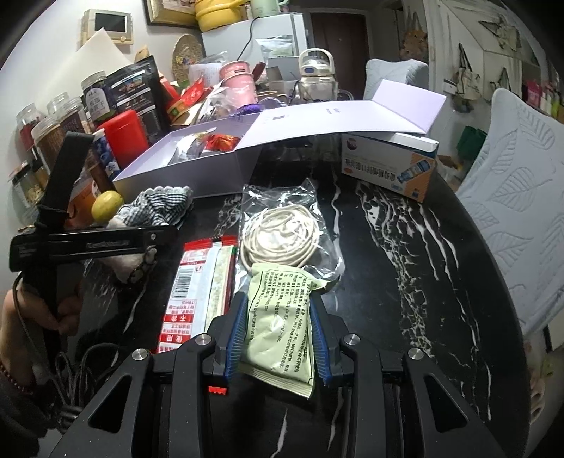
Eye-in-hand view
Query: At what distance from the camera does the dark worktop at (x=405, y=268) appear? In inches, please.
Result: 6.3
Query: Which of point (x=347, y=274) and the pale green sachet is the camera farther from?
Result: point (x=347, y=274)
